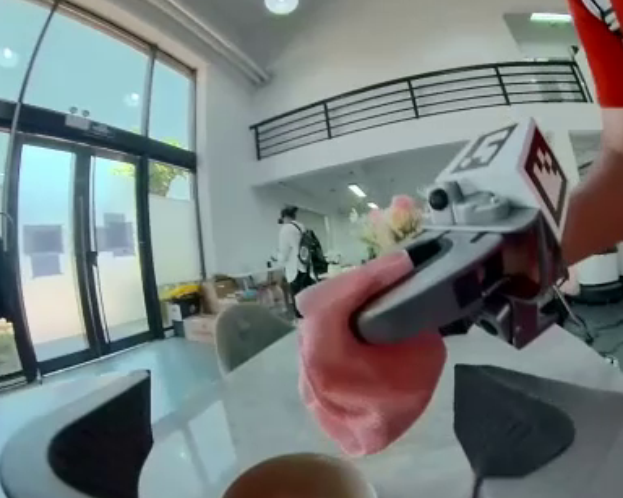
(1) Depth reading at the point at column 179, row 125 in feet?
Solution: I'd estimate 11.2 feet.
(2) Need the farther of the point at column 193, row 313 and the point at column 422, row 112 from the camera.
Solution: It's the point at column 422, row 112.
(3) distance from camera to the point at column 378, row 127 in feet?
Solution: Depth: 12.3 feet.
